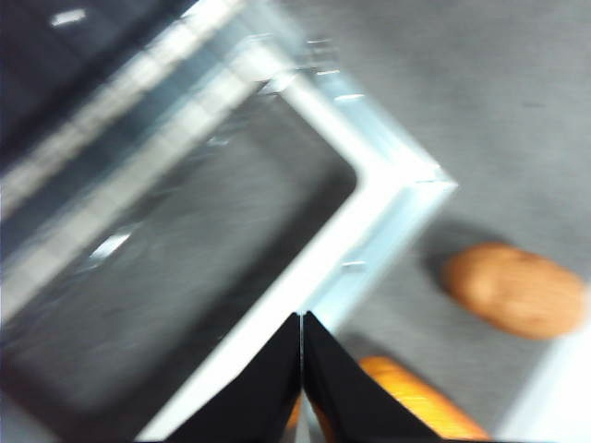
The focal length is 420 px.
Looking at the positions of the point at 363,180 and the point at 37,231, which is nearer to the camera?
the point at 37,231

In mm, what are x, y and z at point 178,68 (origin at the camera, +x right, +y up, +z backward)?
(-82, 102, -280)

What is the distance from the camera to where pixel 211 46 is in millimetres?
286

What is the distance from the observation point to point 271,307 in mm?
282

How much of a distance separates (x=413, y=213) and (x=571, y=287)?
0.110m

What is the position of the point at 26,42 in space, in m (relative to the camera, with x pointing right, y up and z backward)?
(-0.168, 0.109, -0.255)

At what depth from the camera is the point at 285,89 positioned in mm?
297

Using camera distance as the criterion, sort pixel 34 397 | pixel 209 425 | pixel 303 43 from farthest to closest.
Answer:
pixel 303 43 > pixel 34 397 > pixel 209 425

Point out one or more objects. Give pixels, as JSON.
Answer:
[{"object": "door glass", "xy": [186, 240]}]

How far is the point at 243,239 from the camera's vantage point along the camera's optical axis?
11.07 inches

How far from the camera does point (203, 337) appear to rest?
0.886 feet

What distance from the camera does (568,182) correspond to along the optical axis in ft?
1.141

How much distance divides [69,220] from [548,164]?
0.357 metres

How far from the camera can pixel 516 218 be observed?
333mm

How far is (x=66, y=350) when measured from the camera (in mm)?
251

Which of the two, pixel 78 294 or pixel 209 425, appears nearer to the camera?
pixel 209 425

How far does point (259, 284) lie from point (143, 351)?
82 millimetres

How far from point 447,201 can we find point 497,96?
0.324 ft
